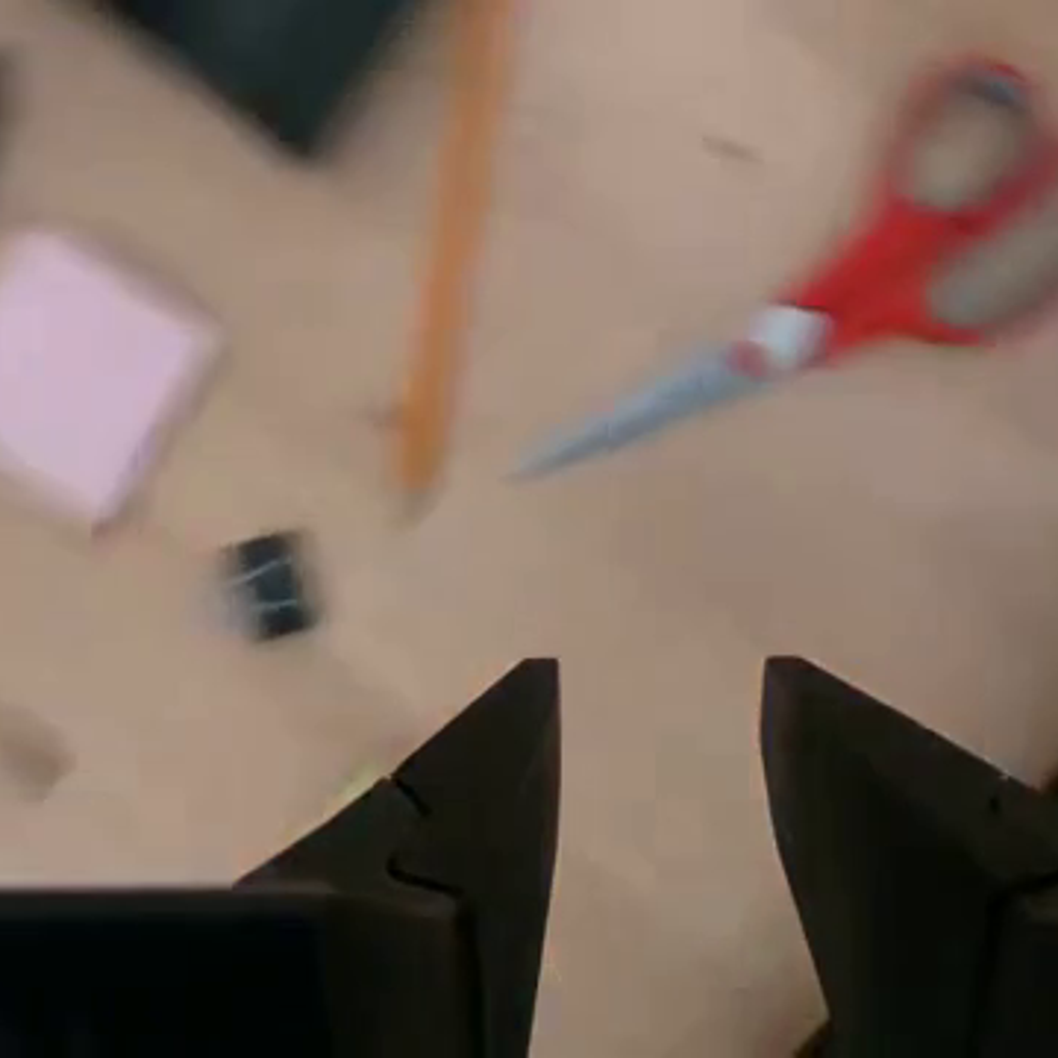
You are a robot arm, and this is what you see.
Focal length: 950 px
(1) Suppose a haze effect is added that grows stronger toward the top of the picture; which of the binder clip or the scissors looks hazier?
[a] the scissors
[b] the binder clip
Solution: a
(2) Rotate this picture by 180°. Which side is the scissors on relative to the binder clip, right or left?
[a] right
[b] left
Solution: b
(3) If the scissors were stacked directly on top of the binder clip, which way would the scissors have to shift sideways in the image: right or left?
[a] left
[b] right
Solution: a
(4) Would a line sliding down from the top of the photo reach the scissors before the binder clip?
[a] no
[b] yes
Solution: b
